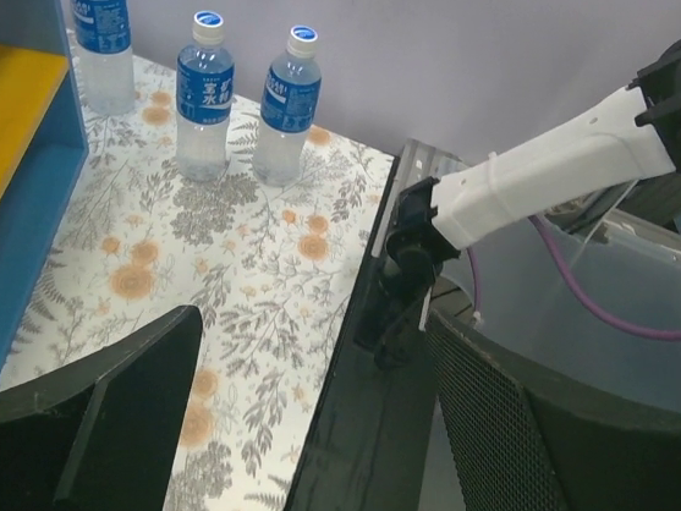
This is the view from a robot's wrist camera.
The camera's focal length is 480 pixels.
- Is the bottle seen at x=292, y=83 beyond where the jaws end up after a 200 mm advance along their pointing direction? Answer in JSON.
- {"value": true}
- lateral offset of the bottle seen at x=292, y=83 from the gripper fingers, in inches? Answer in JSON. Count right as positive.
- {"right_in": -1.0}
